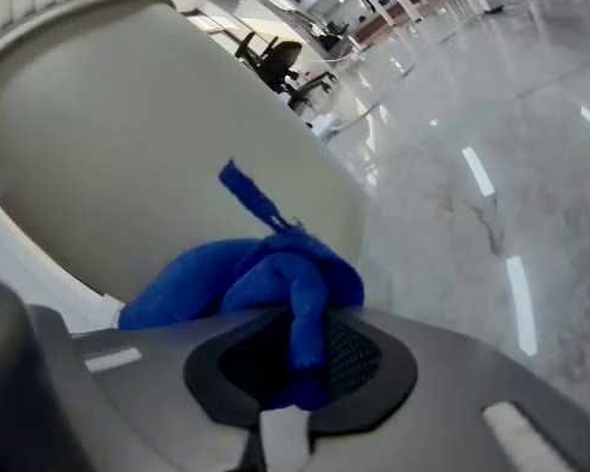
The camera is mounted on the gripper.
Estimate the distance between the camera and the point at 368,46. Report lengths in cm.
98.9 cm

What's the distance to the point at 317,66 from the camera position? Report lengths in cm.
193.5 cm

Estimate the camera's range to the point at 240,49. Report lengths in cm.
74.0 cm

Find the depth of the point at 328,43. Report lengths in cm.
250.0 cm

Estimate depth: the point at 327,125. Report lengths in cm.
43.9 cm

